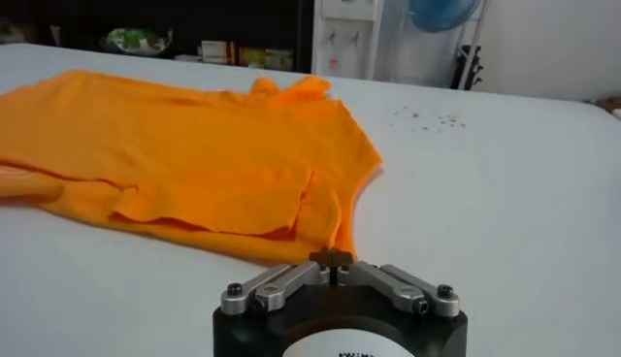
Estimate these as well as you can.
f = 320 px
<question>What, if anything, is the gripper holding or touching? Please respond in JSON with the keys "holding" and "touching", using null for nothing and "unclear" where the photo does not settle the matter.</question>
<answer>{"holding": "unclear", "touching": "unclear"}</answer>
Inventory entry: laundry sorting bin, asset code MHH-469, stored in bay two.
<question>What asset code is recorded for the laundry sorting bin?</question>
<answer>MHH-469</answer>
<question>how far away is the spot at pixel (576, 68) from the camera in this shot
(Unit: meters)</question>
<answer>About 1.73 m.</answer>
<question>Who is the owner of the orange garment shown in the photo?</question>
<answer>The photo does not show who owns the orange garment.</answer>
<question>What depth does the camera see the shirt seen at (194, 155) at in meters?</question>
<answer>It's about 0.36 m away.</answer>
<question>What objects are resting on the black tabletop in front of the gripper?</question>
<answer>The tabletop is white rather than black, and a piece of orange cloth is lying on it.</answer>
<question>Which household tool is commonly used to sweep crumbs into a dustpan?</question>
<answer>A broom or a hand brush.</answer>
